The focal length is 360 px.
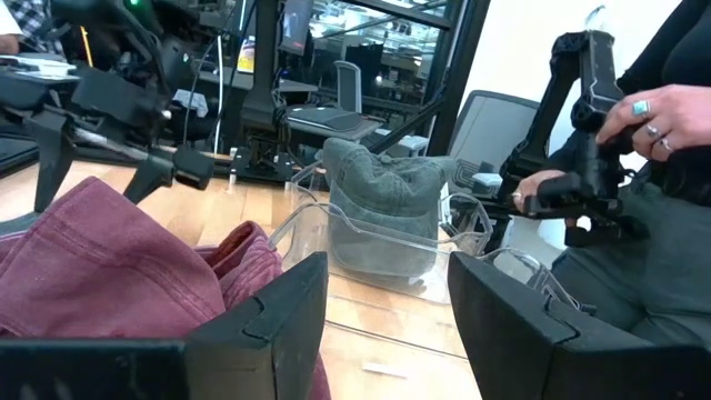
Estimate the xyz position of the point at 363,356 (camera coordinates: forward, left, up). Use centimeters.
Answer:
(33.2, -0.5, -14.1)

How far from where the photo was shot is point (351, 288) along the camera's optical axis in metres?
0.430

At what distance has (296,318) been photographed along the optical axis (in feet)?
0.220

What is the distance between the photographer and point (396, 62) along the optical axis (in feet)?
12.467

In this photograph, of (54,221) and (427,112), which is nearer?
(54,221)

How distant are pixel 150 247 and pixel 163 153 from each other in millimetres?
169

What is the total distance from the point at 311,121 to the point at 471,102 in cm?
125.8

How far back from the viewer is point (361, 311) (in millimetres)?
394

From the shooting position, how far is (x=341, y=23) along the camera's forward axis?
3584mm

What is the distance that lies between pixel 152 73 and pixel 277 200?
0.366 m

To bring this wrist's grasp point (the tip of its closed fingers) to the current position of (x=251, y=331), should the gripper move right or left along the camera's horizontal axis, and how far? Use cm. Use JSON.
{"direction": "left", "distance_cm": 2.8}

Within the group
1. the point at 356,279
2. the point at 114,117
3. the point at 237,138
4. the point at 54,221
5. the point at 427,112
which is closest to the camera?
the point at 54,221

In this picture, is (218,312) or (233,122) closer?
(218,312)

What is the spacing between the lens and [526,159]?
83.9cm

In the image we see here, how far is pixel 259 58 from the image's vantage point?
63.3cm

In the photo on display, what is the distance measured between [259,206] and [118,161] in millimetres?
292

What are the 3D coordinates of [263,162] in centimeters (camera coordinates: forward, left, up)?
(74.1, 19.5, 8.4)

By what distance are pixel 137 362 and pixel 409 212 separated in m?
0.423

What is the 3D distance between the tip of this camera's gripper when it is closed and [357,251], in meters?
0.315

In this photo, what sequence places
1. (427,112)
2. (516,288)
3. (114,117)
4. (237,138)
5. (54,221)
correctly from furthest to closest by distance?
(237,138) > (427,112) > (114,117) > (54,221) > (516,288)

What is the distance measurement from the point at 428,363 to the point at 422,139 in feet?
1.957

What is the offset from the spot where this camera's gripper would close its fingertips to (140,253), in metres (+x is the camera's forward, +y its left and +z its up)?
(0.103, 0.140, -0.011)

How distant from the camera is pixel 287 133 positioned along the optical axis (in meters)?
0.716

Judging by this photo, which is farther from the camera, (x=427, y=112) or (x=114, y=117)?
(x=427, y=112)

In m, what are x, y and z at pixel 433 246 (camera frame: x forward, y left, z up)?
(0.430, -0.090, -0.051)

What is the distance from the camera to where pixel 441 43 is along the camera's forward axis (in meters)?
3.783

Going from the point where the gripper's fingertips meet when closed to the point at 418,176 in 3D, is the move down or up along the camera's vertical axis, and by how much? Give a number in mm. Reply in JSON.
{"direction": "up", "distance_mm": 54}
